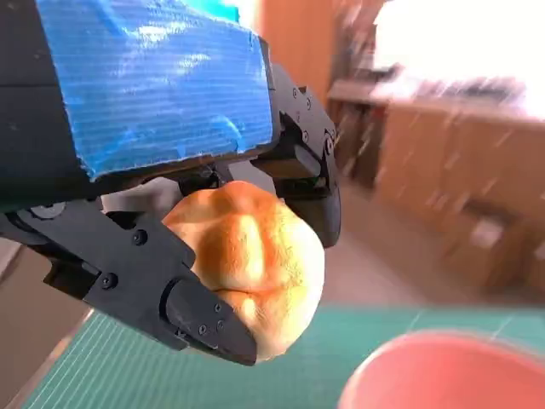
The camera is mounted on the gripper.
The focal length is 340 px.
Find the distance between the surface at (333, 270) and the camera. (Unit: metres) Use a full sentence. The image puts the surface at (333, 270) at a depth of 1.80 meters.
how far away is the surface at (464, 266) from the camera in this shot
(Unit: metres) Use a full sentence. The image puts the surface at (464, 266) at a depth of 1.70 meters.
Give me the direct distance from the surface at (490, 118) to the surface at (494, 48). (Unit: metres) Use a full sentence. From the surface at (490, 118) to the surface at (494, 48) it is 0.37 meters.
